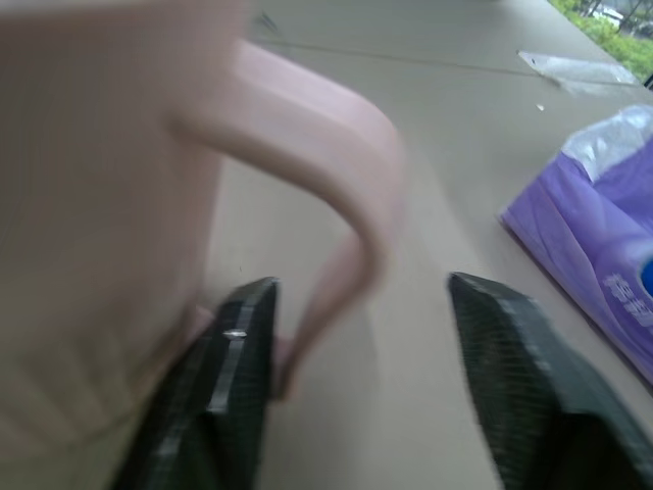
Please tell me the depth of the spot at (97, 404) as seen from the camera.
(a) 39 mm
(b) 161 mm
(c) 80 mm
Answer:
(c)
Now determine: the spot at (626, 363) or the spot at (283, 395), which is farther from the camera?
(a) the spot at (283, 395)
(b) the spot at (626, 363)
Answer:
(b)
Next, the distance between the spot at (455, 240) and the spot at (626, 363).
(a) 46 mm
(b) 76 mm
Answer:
(b)
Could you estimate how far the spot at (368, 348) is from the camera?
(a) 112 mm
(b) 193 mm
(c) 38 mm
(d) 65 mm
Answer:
(a)
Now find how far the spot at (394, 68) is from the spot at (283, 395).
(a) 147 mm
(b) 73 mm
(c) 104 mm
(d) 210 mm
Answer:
(d)
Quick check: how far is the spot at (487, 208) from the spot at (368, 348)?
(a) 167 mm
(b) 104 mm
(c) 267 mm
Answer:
(b)
